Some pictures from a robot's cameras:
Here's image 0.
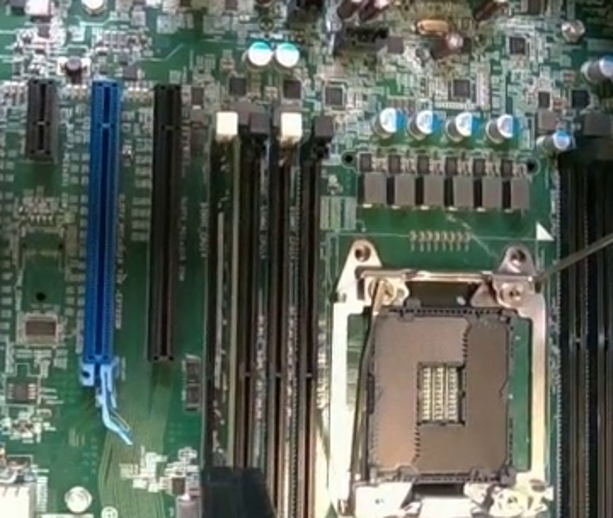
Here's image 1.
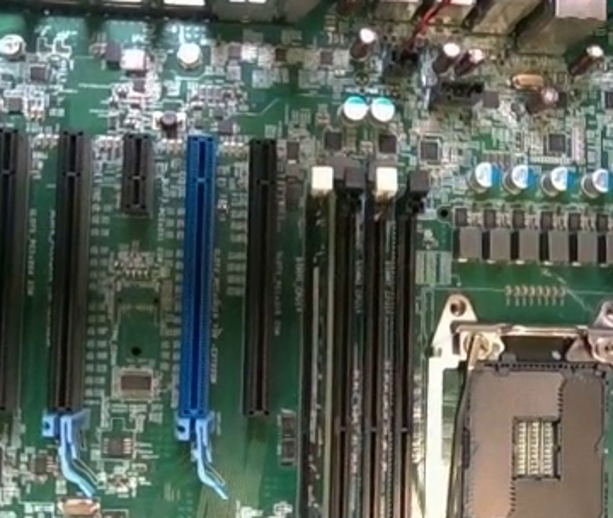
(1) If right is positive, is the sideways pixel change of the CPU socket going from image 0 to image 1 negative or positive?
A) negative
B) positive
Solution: B
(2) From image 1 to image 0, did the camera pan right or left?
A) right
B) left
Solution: A
